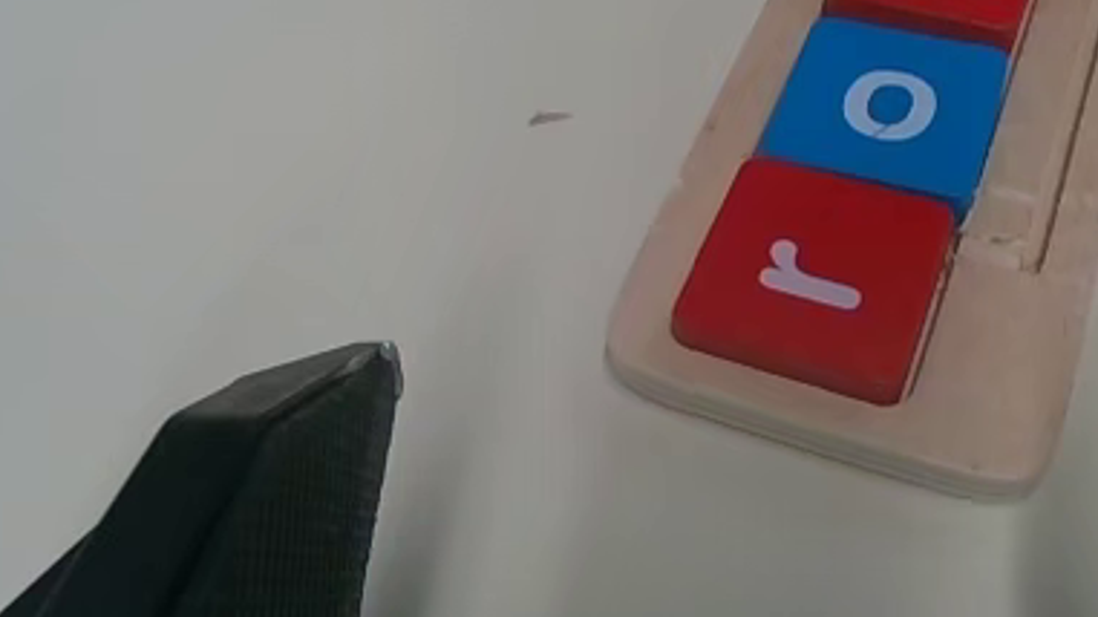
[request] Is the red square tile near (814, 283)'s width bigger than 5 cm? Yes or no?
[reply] No
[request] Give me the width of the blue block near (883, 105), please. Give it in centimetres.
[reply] Just about 3.2 cm.
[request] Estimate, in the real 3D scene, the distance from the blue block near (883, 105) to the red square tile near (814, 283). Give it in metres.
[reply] My estimate is 0.035 m.
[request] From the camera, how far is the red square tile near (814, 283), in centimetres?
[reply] The red square tile near (814, 283) sits about 15.2 cm away.
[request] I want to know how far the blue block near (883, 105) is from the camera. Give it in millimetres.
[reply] Roughly 171 mm from the viewpoint.
